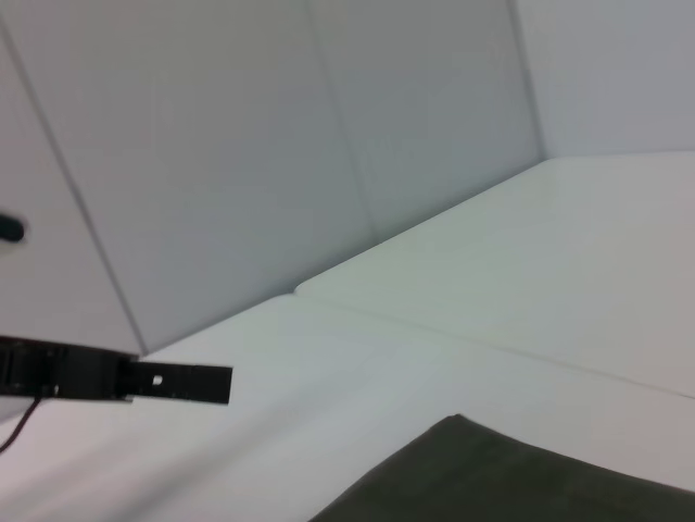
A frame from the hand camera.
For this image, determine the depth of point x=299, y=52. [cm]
About 91.4 cm.

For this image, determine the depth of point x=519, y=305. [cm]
About 66.1 cm.

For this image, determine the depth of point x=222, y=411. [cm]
About 61.9 cm.

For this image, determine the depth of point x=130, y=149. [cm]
About 79.4 cm.

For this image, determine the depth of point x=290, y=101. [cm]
About 91.2 cm.

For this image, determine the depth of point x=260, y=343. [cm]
About 75.7 cm.

